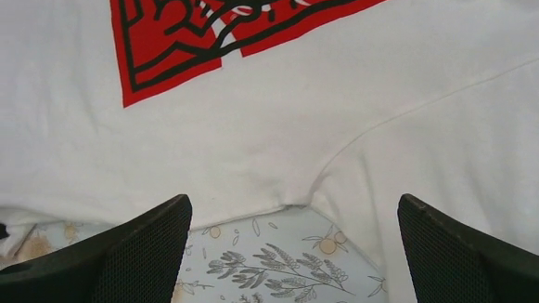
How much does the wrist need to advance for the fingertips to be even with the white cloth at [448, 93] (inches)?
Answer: Around 4.1 inches
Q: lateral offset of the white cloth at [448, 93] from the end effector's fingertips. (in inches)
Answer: Right by 4.0 inches
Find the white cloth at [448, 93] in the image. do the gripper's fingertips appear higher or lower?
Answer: Lower
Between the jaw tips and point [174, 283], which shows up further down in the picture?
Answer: Point [174, 283]
